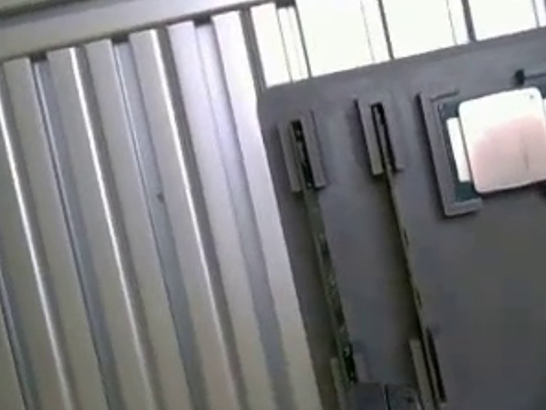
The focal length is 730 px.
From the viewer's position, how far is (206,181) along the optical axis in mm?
350

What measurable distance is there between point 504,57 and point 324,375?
17.3cm

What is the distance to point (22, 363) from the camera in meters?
0.361

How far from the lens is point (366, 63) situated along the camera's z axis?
340 millimetres

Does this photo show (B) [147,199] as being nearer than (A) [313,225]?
No

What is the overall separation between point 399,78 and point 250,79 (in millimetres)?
70

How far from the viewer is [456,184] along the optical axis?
1.053 ft

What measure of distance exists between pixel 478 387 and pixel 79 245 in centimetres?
20.3

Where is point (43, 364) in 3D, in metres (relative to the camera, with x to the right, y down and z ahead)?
(-0.111, 0.078, 0.359)

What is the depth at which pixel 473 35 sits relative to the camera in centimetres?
33.6

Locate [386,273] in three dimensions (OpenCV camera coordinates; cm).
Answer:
(5.4, 3.2, 33.6)

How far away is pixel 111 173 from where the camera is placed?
355 millimetres

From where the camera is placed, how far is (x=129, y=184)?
354 mm

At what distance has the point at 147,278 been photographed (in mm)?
354

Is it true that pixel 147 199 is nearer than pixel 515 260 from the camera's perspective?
No

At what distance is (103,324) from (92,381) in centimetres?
2.8
